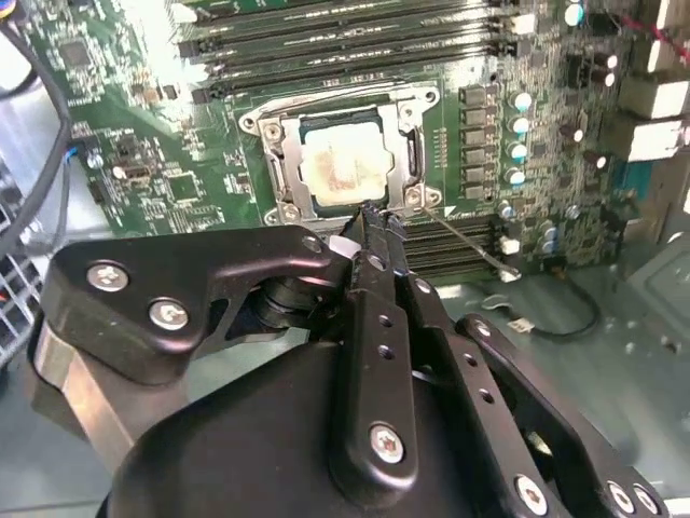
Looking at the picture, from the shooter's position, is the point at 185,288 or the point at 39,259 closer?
the point at 185,288

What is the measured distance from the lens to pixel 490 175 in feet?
0.78

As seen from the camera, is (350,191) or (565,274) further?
(565,274)

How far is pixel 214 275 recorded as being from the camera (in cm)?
8.4

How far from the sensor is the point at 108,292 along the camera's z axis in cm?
6.7

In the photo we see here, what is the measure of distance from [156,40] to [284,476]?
8.31 inches

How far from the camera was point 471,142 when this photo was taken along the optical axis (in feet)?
0.73

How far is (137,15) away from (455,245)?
0.20 m

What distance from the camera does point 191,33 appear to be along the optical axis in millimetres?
195

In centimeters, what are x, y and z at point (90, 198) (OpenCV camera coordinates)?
(-15.2, -3.6, 25.5)

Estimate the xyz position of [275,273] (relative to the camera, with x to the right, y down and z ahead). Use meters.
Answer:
(-0.016, 0.004, 0.100)

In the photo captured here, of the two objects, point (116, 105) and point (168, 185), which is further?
point (168, 185)

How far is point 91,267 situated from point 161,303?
1.3cm

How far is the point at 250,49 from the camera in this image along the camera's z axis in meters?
0.20

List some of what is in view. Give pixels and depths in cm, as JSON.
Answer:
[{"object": "cpu cover", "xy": [415, 161], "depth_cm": 23.0}]

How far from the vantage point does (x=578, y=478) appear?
83 millimetres

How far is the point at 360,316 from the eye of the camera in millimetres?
89

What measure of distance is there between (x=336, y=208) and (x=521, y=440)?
0.594 feet
